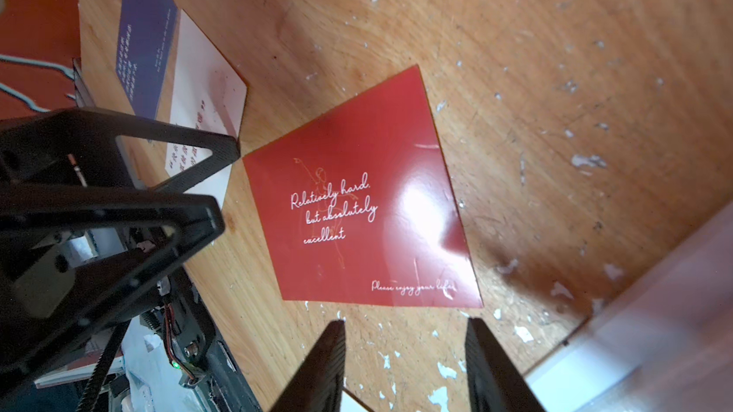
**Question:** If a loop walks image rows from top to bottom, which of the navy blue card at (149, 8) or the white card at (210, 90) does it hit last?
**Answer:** The white card.

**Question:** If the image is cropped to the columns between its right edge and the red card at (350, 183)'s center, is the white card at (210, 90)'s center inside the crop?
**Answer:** No.

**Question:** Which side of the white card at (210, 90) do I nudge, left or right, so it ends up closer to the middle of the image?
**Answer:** Left.

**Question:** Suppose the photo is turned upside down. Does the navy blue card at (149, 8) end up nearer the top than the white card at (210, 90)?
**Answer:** No.

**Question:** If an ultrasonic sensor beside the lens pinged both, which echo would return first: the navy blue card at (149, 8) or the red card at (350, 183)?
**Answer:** The red card.

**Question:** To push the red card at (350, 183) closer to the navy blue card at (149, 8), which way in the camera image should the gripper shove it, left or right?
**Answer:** Left.

